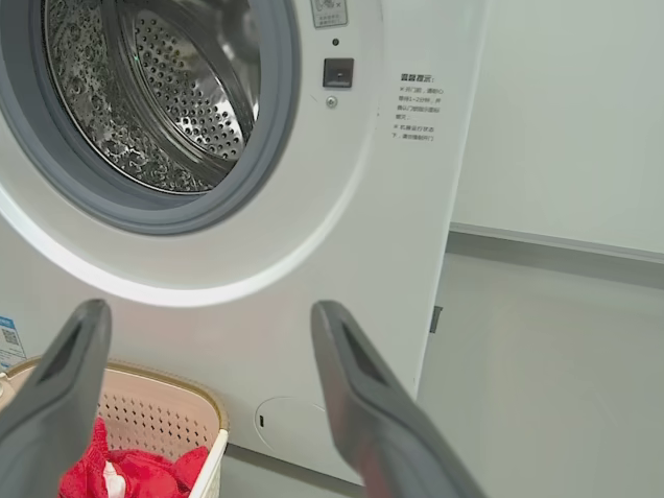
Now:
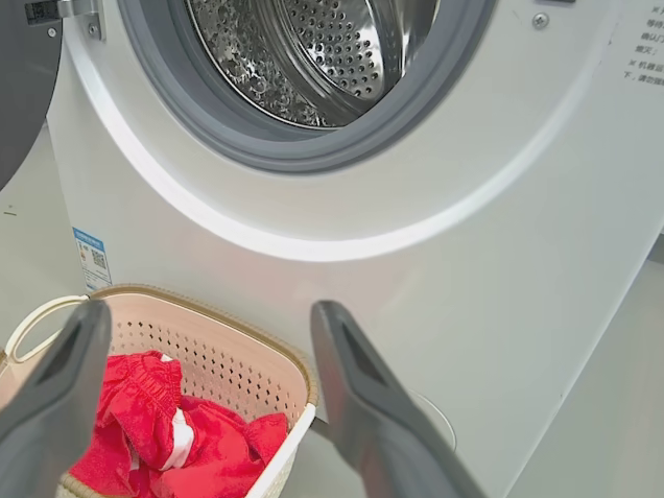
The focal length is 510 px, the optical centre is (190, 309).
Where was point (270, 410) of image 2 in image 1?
[192, 446]
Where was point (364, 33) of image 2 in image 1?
[221, 106]
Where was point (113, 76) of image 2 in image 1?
[3, 170]
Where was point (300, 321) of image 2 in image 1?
[203, 359]
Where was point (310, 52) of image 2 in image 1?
[179, 125]
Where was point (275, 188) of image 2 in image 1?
[161, 249]
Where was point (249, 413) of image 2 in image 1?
[173, 454]
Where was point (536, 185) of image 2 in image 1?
[355, 222]
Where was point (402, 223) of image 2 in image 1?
[267, 264]
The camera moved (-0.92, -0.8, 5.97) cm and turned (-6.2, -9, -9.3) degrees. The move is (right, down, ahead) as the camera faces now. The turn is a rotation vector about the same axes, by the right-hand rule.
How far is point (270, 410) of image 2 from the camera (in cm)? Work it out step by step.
Match in image 1: (192, 446)
Lens distortion: small
Corrected for the turn = (192, 446) rotated by (6.2, 9, 9.3) degrees = (254, 394)
Disparity in x = 254 - 270 = -16 px
Pixels from centre = 254 - 190 = 64 px
Depth = (focal length * move right - pixels from centre * move ahead) / disparity = (510 * (-0.92) - 64 * 5.97) / (-16) = (-469.2 - 382.08) / (-16) = -851.28 / (-16) = 53.2 cm
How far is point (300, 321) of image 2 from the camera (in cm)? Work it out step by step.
Match in image 1: (203, 359)
Lens distortion: small
Corrected for the turn = (203, 359) rotated by (6.2, 9, 9.3) degrees = (280, 312)
Disparity in x = 280 - 300 = -20 px
Pixels from centre = 280 - 190 = 90 px
Depth = (focal length * move right - pixels from centre * move ahead) / disparity = (510 * (-0.92) - 90 * 5.97) / (-20) = (-469.2 - 537.3) / (-20) = -1006.5 / (-20) = 50.3 cm
